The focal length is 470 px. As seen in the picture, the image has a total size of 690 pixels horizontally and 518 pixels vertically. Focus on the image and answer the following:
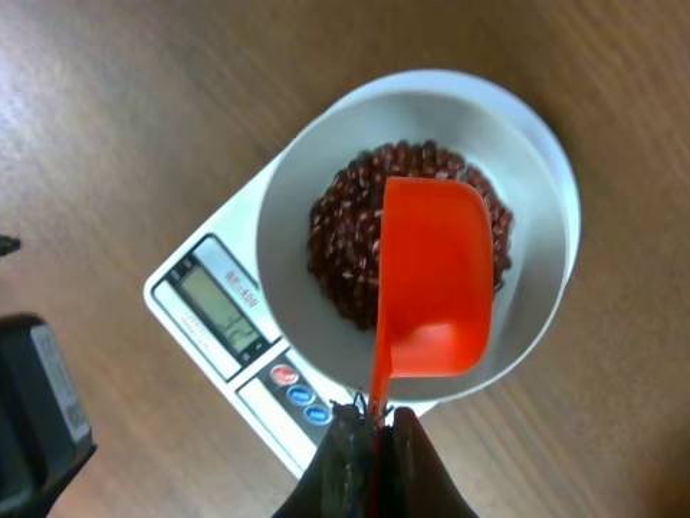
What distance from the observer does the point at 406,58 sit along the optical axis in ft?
0.82

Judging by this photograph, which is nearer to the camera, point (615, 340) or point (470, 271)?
point (470, 271)

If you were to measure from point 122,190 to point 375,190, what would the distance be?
0.16 metres

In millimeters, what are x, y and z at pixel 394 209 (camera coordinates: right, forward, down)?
(14, 125, -13)

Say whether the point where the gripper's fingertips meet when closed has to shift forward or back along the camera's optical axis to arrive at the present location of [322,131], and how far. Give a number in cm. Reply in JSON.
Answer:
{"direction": "forward", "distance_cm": 8.8}

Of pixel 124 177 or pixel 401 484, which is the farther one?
pixel 124 177

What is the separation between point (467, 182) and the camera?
0.21 metres

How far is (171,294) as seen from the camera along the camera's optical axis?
0.884ft

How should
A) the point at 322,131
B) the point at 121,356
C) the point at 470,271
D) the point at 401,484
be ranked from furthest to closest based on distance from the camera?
the point at 121,356 > the point at 322,131 > the point at 470,271 > the point at 401,484

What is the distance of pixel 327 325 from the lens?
21.0 centimetres

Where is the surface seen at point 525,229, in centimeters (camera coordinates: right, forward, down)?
(7.8, 19.5, -1.3)

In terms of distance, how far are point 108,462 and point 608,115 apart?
363mm

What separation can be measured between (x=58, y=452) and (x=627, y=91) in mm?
282

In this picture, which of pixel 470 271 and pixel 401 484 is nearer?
pixel 401 484

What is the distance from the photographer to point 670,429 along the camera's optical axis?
0.25 metres

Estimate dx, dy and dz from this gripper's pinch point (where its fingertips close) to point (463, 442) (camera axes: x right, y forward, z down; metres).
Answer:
(0.062, 0.174, 0.073)

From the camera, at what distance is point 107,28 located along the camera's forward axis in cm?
27.6

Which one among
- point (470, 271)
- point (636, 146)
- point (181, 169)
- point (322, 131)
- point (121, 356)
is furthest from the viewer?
point (121, 356)

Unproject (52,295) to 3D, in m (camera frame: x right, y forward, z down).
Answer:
(-0.179, 0.301, 0.023)

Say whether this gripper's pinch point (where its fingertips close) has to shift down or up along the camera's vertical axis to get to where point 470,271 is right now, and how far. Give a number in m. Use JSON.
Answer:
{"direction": "up", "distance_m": 0.031}

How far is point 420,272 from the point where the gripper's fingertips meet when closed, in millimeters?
41

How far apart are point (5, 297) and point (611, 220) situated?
36.4 centimetres

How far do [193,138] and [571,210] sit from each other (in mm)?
208

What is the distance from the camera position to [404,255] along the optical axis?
119 millimetres

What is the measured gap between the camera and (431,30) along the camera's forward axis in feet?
0.81

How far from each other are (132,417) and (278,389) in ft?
0.34

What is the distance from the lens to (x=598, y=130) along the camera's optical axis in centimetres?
23.8
